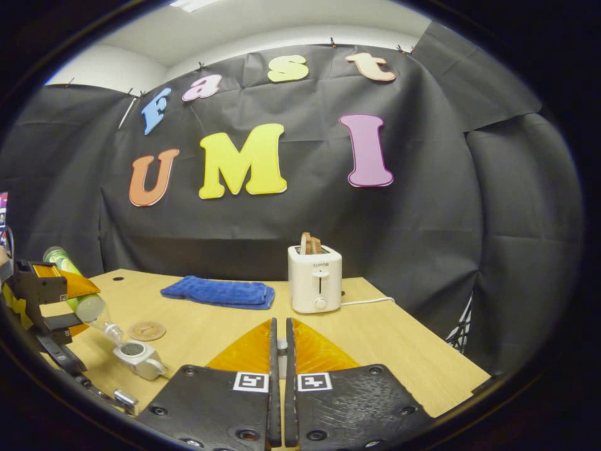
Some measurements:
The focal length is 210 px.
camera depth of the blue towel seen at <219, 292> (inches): 21.6
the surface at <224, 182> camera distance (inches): 27.9
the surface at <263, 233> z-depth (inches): 26.9
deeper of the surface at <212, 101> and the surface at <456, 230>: surface at <212, 101>
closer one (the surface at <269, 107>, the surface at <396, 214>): surface at <396, 214>
